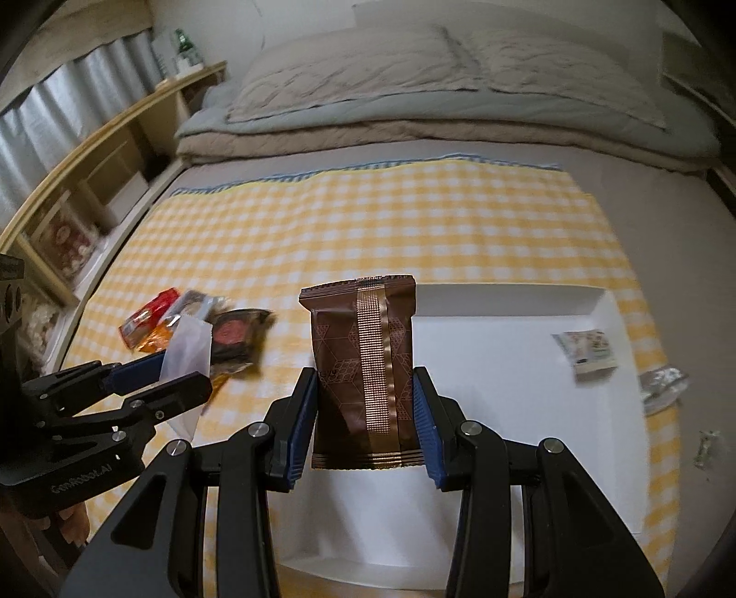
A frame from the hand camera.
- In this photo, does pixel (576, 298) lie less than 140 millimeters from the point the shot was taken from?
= No.
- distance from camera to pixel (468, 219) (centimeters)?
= 37.3
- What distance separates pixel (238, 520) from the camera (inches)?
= 1.7
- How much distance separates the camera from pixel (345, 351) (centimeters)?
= 11.4
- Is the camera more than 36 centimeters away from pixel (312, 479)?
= No.
